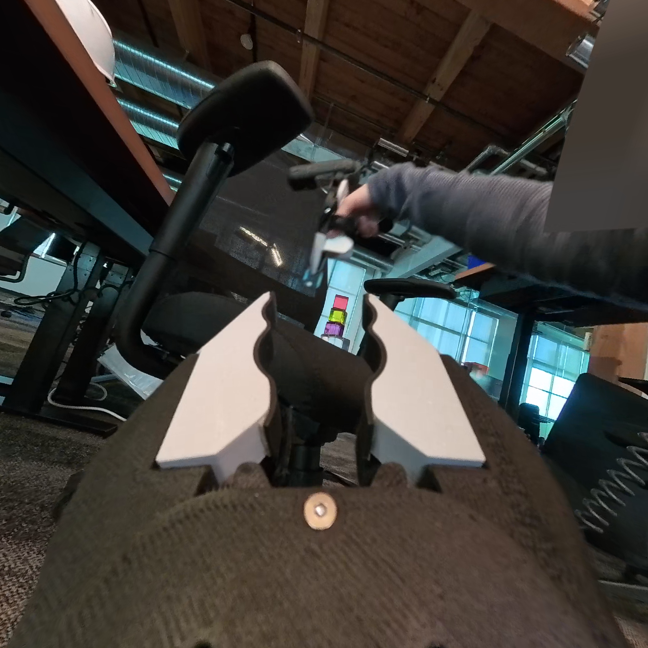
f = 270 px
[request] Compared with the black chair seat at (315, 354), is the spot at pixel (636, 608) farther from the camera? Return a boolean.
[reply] True
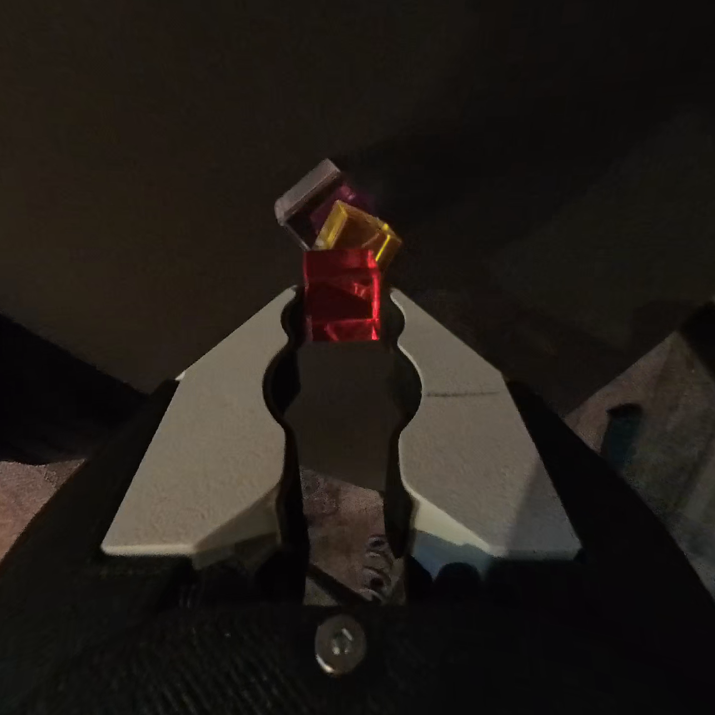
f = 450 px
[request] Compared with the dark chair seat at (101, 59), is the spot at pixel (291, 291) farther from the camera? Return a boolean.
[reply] False
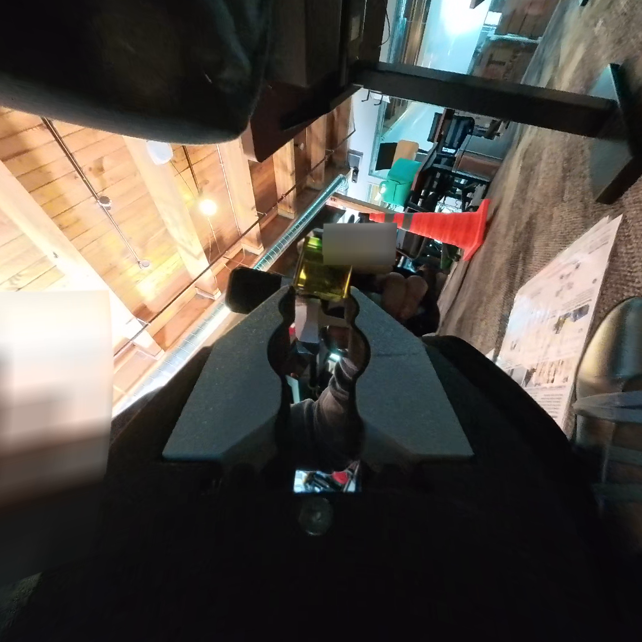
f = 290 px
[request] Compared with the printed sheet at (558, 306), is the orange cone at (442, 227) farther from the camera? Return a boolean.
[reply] True
